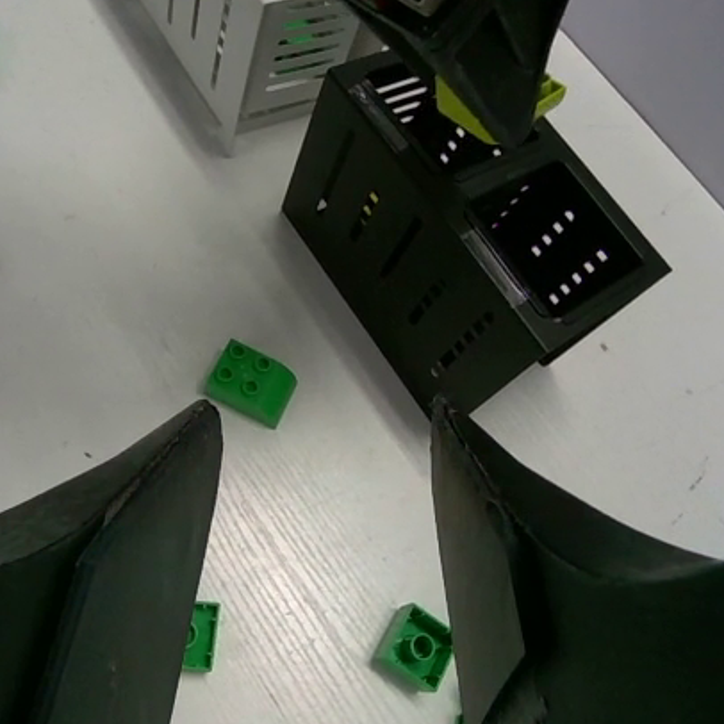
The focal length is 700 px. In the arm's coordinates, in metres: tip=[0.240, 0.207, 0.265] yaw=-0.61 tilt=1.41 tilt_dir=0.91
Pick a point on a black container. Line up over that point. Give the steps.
Black container: pixel (478, 257)
Spot straight below the gripper: (198, 600)
Offset right in the picture ~ 0.104 m
Offset up in the picture ~ 0.144 m
Picture right, in the arm's axes = (cos(yaw), sin(yaw)) = (cos(-0.61), sin(-0.61)) = (0.820, -0.573)
Picture up, in the arm's axes = (-sin(yaw), cos(yaw)) = (0.573, 0.820)
Move = offset right * picture right + offset up * picture up = 0.104 * (0.820, -0.573) + 0.144 * (0.573, 0.820) = (0.168, 0.058) m
Target = tip + move = (0.240, 0.207) + (0.168, 0.058) = (0.408, 0.265) m
Distance to move = sqrt(0.168**2 + 0.058**2) = 0.178 m
Lined up to begin with (within 0.02 m)? 0.178 >= 0.02, so no
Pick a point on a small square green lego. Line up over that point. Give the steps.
Small square green lego: pixel (248, 378)
Spot straight below the gripper: (198, 600)
Offset right in the picture ~ 0.013 m
Offset up in the picture ~ 0.118 m
Picture right, in the arm's axes = (cos(yaw), sin(yaw)) = (cos(-0.61), sin(-0.61)) = (0.820, -0.573)
Picture up, in the arm's axes = (-sin(yaw), cos(yaw)) = (0.573, 0.820)
Move = offset right * picture right + offset up * picture up = 0.013 * (0.820, -0.573) + 0.118 * (0.573, 0.820) = (0.078, 0.089) m
Target = tip + move = (0.240, 0.207) + (0.078, 0.089) = (0.318, 0.296) m
Distance to move = sqrt(0.078**2 + 0.089**2) = 0.118 m
Lined up to begin with (within 0.02 m)? 0.118 >= 0.02, so no
